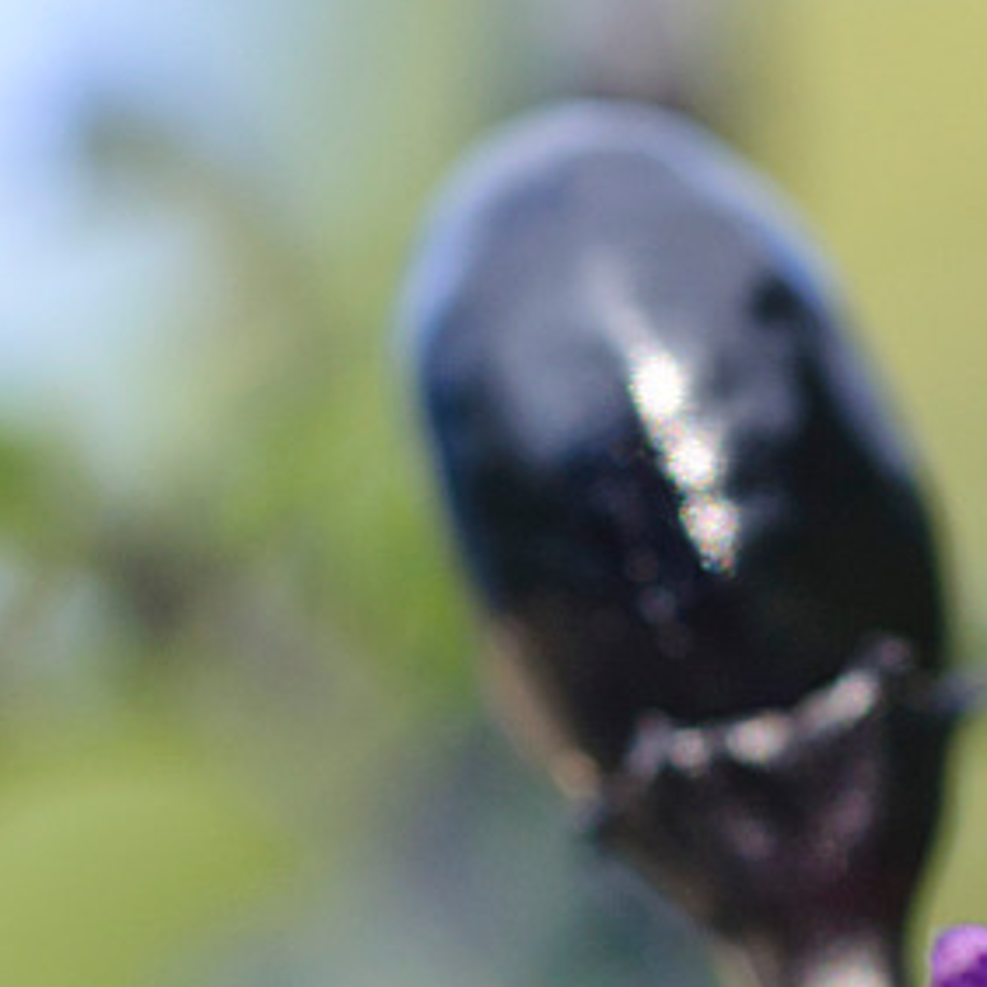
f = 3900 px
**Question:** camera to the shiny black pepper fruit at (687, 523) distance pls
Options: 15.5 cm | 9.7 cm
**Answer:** 9.7 cm

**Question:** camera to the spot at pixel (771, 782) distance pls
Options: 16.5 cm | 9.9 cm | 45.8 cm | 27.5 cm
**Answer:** 9.9 cm

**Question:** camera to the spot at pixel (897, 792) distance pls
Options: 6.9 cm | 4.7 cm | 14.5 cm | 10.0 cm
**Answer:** 10.0 cm

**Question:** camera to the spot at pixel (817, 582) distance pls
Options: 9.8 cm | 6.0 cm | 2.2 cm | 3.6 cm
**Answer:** 9.8 cm

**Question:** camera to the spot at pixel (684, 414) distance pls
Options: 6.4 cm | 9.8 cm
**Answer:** 9.8 cm

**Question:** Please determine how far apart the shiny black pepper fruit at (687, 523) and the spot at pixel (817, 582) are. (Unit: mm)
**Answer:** 4 mm

